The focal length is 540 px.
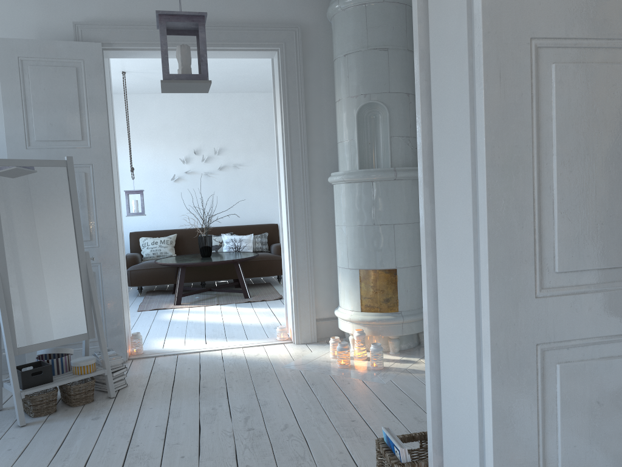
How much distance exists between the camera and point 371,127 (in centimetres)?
394

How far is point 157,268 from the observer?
7.05 metres

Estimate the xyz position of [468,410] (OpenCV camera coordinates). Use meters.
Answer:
(0.42, 0.44, 1.43)

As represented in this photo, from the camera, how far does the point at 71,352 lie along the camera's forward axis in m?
3.34

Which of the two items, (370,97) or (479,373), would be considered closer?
(479,373)

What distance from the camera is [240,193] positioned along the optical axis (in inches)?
321

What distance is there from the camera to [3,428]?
115 inches

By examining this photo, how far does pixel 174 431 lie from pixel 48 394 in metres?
0.85

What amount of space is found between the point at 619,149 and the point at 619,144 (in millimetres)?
13

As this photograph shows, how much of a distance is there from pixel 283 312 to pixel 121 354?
1950 mm

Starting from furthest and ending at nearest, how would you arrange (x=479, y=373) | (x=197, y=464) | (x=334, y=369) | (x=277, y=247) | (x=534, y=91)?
(x=277, y=247) > (x=334, y=369) > (x=197, y=464) > (x=479, y=373) > (x=534, y=91)

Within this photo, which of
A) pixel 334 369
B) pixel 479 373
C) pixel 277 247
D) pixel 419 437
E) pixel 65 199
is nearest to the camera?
pixel 479 373

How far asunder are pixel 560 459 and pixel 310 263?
3.06 metres

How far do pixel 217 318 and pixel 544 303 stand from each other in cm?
451

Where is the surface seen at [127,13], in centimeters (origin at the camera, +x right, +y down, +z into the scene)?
(-135, -169, 397)

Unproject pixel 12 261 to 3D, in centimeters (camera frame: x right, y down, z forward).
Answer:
(-170, 10, 307)

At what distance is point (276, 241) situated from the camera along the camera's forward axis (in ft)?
26.4

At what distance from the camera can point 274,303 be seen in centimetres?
618

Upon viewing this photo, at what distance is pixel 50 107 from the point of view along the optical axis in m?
3.77

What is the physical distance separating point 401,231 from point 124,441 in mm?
2220

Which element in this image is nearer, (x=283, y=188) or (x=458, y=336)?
(x=458, y=336)

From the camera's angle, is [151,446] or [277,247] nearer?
[151,446]

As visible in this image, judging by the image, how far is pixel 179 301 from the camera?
20.8 ft
